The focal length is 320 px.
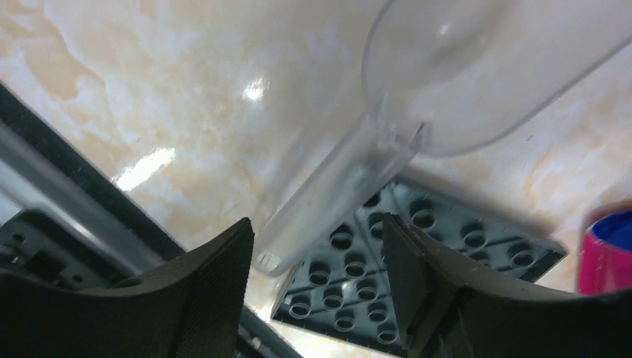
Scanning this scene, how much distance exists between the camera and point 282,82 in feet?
0.478

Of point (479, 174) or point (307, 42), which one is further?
point (479, 174)

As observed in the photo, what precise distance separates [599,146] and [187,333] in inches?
7.57

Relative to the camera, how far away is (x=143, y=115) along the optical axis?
157 mm

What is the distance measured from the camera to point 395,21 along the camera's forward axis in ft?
0.430

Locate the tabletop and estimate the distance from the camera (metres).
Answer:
[186, 97], 0.151 metres

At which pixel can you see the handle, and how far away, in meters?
(335,194), 0.168 meters

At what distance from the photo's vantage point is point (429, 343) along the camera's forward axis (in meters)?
0.085

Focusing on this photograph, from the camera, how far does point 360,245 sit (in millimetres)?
186

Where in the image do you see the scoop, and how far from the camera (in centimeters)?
(477,74), 14.0 centimeters

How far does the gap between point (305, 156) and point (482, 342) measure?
0.390 feet

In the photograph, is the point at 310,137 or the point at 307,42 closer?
the point at 307,42

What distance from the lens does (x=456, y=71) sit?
140mm

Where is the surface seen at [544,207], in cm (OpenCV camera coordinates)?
(12.2, 1.6, 17.4)

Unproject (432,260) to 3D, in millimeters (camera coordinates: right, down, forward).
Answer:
(30, 22, 87)

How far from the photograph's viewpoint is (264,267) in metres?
0.199

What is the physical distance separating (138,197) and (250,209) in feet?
0.211

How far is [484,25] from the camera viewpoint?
5.13 inches

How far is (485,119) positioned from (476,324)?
11.5 centimetres

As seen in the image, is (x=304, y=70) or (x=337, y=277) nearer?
(x=304, y=70)
